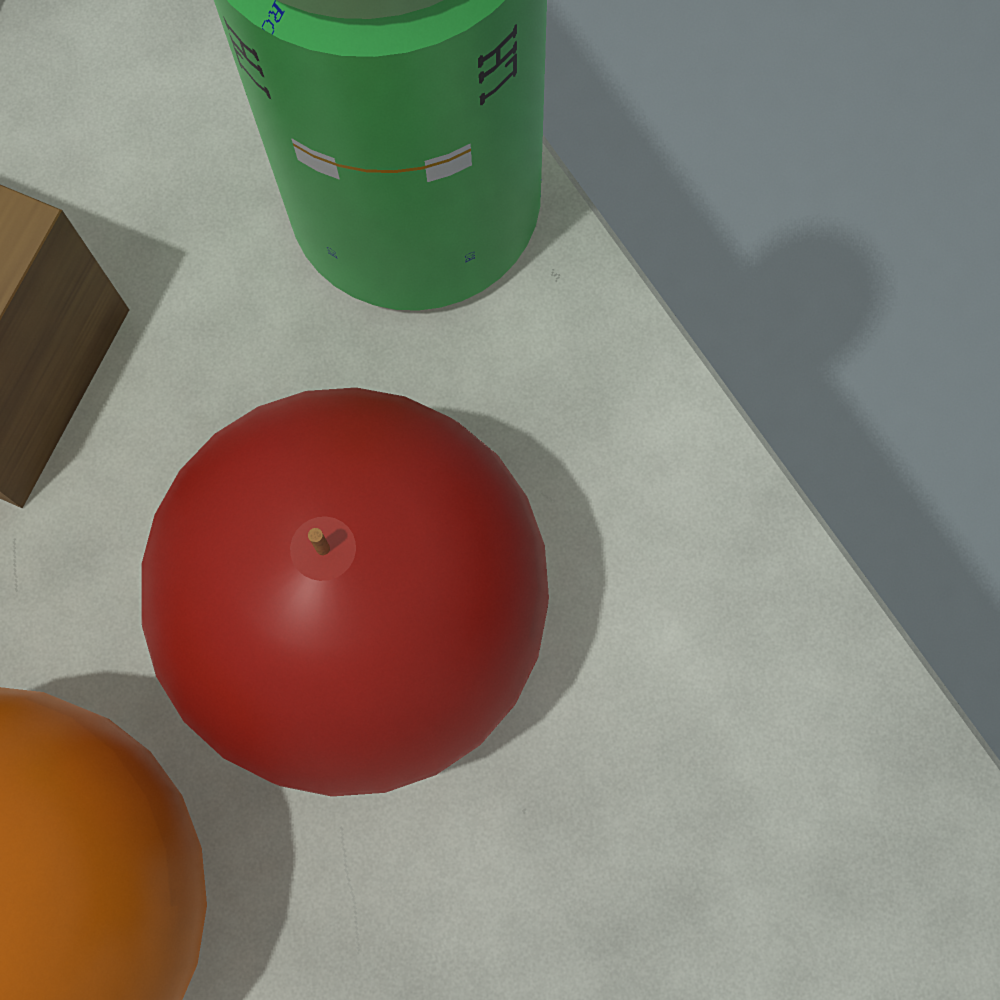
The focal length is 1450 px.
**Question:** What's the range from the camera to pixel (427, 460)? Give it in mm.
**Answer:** 268 mm

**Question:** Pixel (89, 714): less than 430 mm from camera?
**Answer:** yes

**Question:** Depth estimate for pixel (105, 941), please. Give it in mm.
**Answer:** 250 mm

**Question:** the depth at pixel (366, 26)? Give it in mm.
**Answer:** 236 mm

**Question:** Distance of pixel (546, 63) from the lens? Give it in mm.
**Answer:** 1071 mm

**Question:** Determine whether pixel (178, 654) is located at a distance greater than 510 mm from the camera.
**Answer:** no

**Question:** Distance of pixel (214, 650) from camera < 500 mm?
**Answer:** yes

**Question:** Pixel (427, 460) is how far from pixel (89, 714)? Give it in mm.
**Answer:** 82 mm

